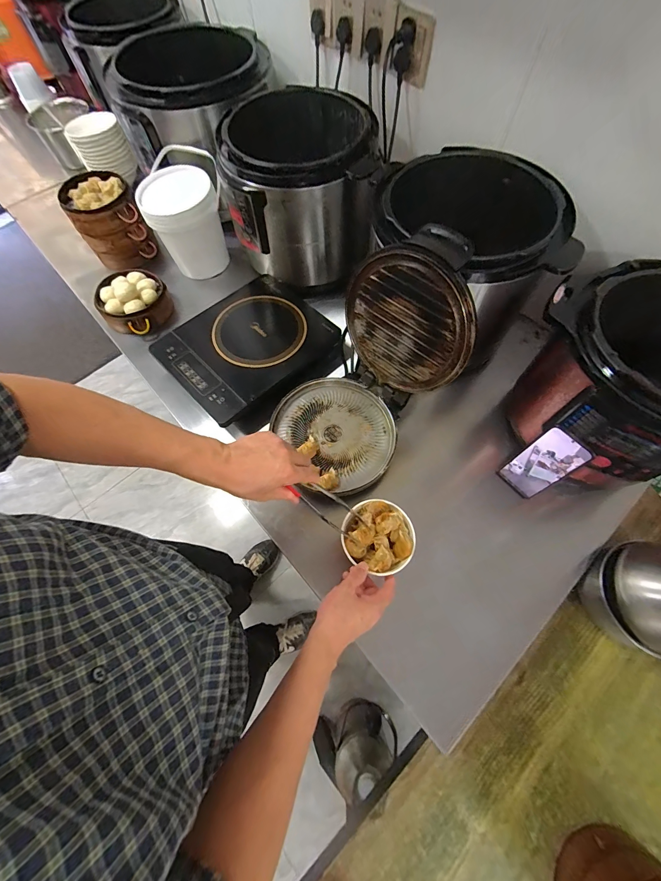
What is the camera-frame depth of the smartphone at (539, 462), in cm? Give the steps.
Edge pixels: (514, 490), (575, 440)
Physical span across the view ~ 13.8 cm
Apparent span = sqrt((575 - 514)**2 + (490 - 440)**2) = 79 px
Focal length ~ 330 px
Depth = focal length * physical span / apparent span = 330 * 13.8 / 79 = 57.6 cm
